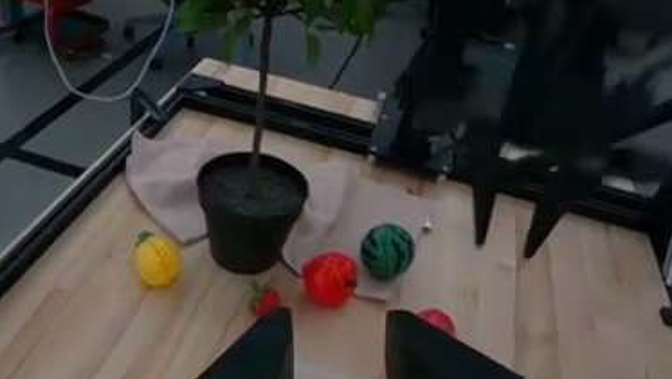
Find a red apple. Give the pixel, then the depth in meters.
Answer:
[328,278], 0.610 meters

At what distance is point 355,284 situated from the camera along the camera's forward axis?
0.626 m

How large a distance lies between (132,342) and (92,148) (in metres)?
1.833

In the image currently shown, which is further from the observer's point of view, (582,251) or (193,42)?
(193,42)

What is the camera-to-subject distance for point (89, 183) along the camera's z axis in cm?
70.4

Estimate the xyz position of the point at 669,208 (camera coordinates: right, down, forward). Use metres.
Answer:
(0.462, 0.028, 0.848)

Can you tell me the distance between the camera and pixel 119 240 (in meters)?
0.651

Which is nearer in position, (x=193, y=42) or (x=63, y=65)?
(x=63, y=65)

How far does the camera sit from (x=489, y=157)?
0.436 metres

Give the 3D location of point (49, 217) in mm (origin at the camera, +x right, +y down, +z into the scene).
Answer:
(-325, 31, 636)

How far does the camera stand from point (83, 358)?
1.696 ft

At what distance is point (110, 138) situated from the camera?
2.272 metres

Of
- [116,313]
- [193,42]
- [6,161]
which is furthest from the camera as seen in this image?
[193,42]

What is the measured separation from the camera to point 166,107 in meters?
0.887

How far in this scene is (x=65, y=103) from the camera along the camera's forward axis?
242.3cm

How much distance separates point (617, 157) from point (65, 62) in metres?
2.774

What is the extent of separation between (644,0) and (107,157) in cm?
61.3

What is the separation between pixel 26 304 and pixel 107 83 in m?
2.264
